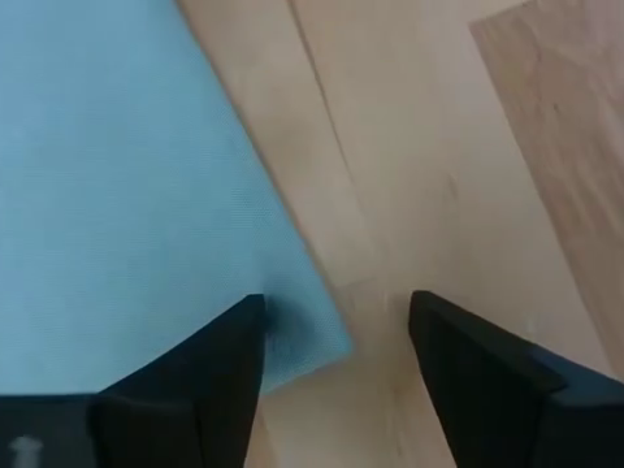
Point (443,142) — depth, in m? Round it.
0.10 m

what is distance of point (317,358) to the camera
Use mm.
101 mm

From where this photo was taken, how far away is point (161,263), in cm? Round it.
11 cm

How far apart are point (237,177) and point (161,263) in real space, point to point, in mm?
30 mm

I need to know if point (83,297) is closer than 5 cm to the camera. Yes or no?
No

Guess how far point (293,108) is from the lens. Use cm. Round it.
10 cm

